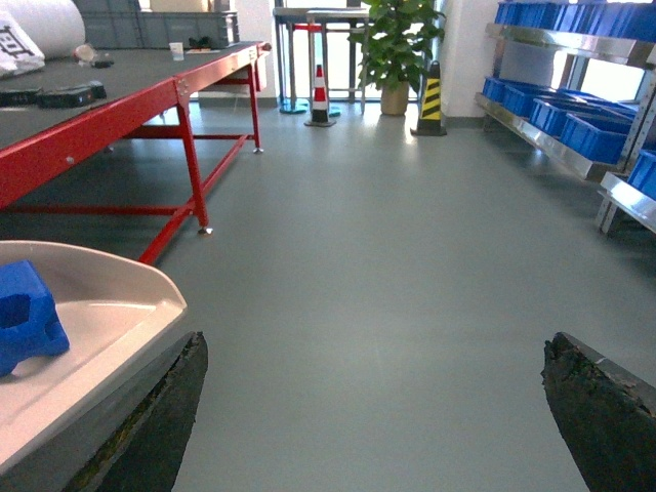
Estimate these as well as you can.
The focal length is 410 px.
Question: Nearer to camera: the spot at pixel (51, 427), or the spot at pixel (144, 400)?
A. the spot at pixel (51, 427)
B. the spot at pixel (144, 400)
Answer: B

Question: Nearer to camera: the spot at pixel (68, 465), or the spot at pixel (47, 405)?
A. the spot at pixel (68, 465)
B. the spot at pixel (47, 405)
Answer: A

Question: Nearer to camera: the spot at pixel (166, 429), or the spot at pixel (611, 169)?
A. the spot at pixel (166, 429)
B. the spot at pixel (611, 169)
Answer: A

Question: Using depth, how far is the spot at pixel (581, 372) from the spot at pixel (68, 465)?
A. 1.0 in
B. 0.5 in
C. 1.9 in
D. 3.7 in
Answer: D

Question: how far apart the spot at pixel (51, 427) and the spot at pixel (166, 429)
A. 7.5 in
B. 3.5 in
Answer: A

Question: What distance separates the spot at pixel (144, 400) from the spot at pixel (47, 405)?
A. 8.0 in
B. 12.8 in
Answer: A

Question: What's the depth of the spot at pixel (581, 372) in this frame?
A. 2.2 in
B. 3.3 in
Answer: B

